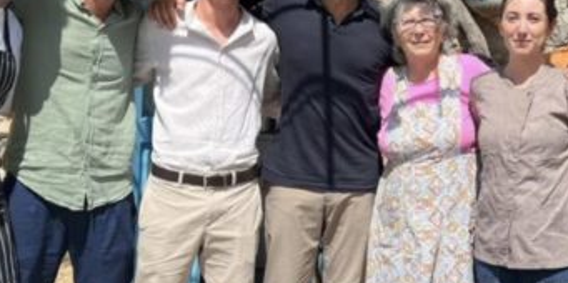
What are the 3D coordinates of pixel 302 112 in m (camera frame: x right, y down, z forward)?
(0.07, -0.11, 3.14)

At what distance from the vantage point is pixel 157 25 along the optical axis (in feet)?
10.0

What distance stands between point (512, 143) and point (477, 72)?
1.28 ft

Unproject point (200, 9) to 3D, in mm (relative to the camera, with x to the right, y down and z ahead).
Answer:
(-295, -470, 3101)

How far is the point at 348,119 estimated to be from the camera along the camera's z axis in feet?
10.3

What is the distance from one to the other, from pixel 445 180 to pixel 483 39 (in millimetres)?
1246

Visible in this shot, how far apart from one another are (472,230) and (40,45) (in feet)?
5.11

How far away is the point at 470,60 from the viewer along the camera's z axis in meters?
3.09

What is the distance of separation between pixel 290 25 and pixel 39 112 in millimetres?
949

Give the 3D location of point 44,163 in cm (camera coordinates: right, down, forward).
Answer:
(-77, 7, 284)

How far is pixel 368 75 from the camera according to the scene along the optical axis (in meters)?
3.17

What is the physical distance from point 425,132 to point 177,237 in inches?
36.5

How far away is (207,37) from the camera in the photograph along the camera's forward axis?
303cm

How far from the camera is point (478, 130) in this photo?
114 inches

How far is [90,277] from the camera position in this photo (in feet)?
9.66

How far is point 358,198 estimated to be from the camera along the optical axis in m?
3.17

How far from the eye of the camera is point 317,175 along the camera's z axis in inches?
123

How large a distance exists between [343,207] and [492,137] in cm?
63
